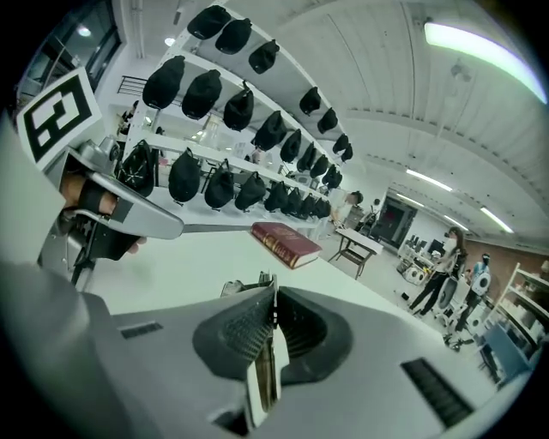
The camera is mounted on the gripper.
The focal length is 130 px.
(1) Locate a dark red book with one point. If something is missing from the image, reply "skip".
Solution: (x=286, y=243)
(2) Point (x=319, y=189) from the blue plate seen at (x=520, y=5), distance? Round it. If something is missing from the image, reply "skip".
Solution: skip
